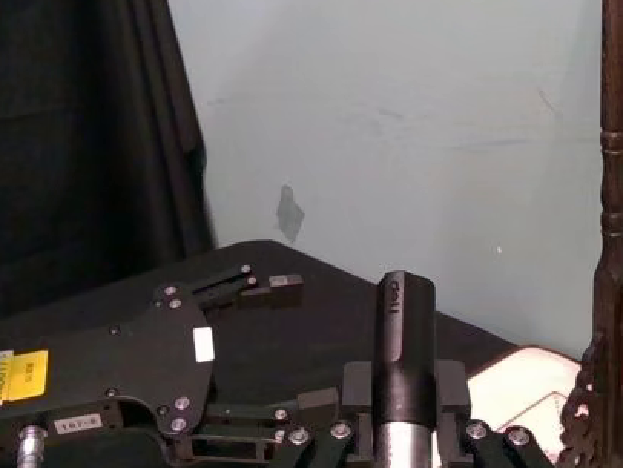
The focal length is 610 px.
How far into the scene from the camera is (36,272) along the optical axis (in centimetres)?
92.8

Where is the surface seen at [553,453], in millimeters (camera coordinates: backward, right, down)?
(-369, 149, 136)

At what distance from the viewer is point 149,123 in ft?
2.966

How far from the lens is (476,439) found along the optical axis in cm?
14.1

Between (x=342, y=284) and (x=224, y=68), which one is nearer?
(x=342, y=284)

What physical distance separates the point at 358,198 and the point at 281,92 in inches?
6.62

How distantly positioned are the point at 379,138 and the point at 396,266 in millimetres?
135

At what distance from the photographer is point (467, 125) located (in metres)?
0.488

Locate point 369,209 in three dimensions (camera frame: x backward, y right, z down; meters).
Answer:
(-0.639, 0.062, -0.026)

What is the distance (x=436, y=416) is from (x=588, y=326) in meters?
0.343

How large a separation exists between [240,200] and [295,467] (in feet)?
2.544

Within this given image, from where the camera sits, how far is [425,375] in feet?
0.520

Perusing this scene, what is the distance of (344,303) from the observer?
2.041 feet

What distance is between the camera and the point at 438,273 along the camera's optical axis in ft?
1.883

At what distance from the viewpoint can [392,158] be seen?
1.911 ft

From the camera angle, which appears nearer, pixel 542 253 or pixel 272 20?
pixel 542 253

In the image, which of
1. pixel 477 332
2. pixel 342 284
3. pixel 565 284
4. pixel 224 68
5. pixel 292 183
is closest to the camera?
pixel 565 284

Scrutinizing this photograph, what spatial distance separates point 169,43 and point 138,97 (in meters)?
0.093

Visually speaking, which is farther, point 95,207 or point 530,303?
point 95,207

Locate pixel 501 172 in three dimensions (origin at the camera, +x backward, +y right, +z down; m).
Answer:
(-0.473, 0.153, -0.049)

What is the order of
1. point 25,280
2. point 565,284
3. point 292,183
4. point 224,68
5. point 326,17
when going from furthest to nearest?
1. point 25,280
2. point 224,68
3. point 292,183
4. point 326,17
5. point 565,284

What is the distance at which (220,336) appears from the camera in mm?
593

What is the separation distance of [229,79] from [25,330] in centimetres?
38.7
